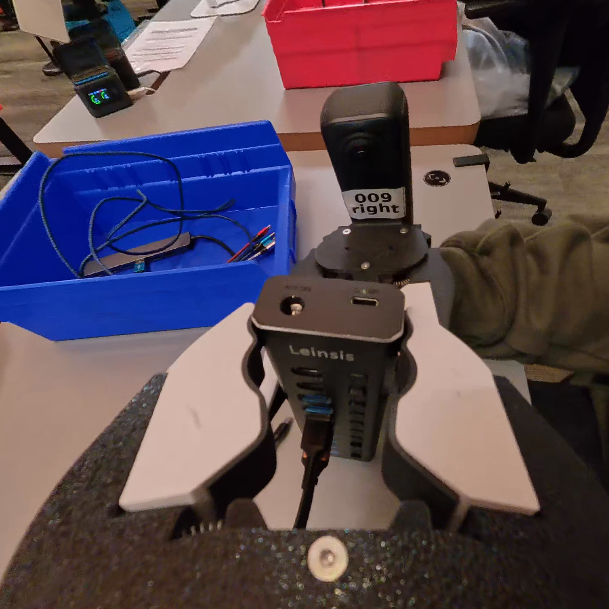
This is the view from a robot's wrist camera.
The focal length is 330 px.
**depth of the spot at x=318, y=440**
Around 15.0 cm.

**Tell me how far into the scene the spot at x=509, y=255 sits, measured from the camera.**
Around 24.2 cm.

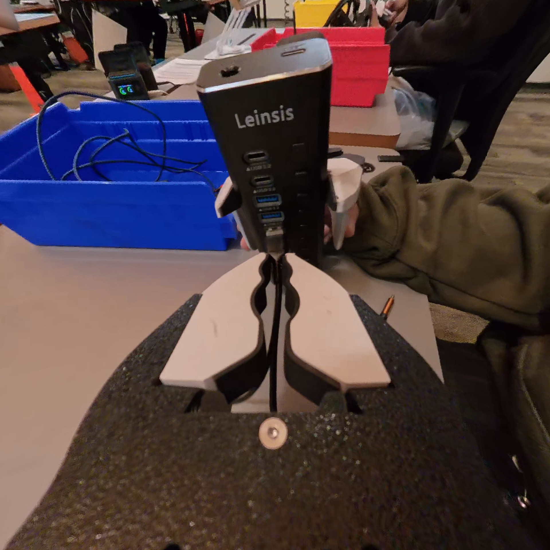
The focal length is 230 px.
**depth of the spot at x=154, y=197**
Around 22.3 cm.

**Tell me how far into the scene the spot at x=525, y=470 sits, measured from the camera.**
Around 17.8 cm.

